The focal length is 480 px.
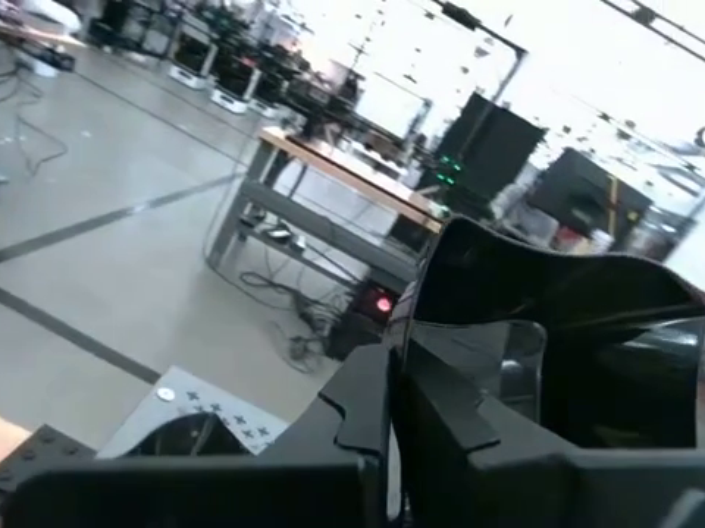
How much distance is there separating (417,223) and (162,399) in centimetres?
246.2

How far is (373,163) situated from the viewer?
9.200 feet

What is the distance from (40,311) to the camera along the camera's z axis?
1700 mm

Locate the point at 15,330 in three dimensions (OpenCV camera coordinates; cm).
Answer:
(-115.1, 22.8, 156.8)

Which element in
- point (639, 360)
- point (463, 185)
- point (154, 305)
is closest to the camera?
point (639, 360)

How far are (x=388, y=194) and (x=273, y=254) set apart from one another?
95.5 cm

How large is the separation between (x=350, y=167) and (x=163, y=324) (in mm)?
1329

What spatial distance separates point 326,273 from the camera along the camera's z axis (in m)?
2.744

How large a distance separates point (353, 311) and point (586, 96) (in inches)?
127.07

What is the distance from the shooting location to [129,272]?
2.224m

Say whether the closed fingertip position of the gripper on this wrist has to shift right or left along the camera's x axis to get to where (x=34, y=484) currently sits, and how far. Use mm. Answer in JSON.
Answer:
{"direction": "left", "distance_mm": 31}

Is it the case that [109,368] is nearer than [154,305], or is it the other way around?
[109,368]

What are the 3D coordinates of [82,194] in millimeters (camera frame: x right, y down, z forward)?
(-1526, -394, 2626)

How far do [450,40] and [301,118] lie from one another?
213.3 centimetres

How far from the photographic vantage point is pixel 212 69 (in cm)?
551.6

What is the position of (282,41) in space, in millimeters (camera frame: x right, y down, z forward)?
(-754, -2386, 5077)

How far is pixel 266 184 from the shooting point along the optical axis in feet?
9.435

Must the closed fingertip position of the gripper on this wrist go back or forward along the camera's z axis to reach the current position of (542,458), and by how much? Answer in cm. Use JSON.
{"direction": "back", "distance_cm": 6.9}

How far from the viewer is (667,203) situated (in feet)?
14.306

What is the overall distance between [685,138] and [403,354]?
5128mm

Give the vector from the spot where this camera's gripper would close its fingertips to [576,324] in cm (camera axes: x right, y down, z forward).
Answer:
(6.2, -0.2, 3.7)

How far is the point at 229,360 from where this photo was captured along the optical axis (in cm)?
203.5

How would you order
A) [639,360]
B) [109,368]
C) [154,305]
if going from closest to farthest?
[639,360], [109,368], [154,305]

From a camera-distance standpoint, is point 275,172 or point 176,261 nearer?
point 176,261

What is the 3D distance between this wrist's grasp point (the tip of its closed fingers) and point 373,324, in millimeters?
2394

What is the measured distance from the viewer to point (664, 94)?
13.583 ft

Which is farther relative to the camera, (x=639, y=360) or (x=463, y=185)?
(x=463, y=185)
